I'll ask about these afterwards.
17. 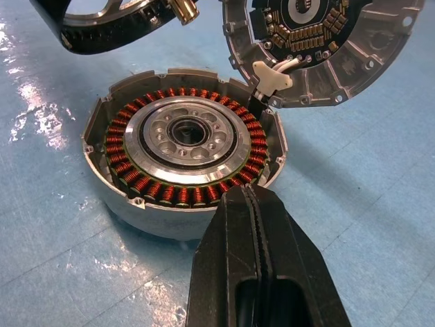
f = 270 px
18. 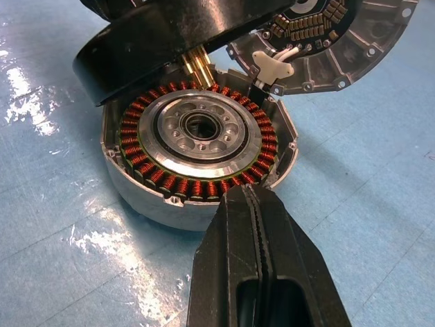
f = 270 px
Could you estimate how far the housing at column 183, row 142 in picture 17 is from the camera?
about 0.14 m
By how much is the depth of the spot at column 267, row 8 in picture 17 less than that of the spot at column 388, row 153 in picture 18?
0.06 m
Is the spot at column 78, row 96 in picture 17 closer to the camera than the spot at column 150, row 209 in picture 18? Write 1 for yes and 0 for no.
0
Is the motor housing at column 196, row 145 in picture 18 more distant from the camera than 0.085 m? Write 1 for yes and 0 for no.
1
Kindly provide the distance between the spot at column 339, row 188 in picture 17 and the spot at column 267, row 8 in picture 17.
about 0.11 m
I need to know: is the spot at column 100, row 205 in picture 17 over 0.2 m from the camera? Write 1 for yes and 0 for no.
0
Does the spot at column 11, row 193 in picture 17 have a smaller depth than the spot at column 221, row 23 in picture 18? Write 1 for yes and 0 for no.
0
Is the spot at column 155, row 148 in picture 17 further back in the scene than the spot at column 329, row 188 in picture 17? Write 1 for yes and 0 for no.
0
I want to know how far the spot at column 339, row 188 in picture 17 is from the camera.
about 0.16 m
